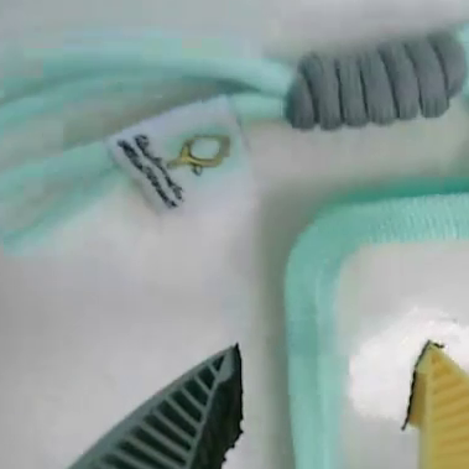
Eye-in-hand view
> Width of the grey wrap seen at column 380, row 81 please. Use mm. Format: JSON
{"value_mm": 19}
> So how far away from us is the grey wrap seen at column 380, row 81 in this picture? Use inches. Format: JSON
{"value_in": 5.3}
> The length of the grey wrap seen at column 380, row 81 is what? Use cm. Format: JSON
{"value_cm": 4.3}
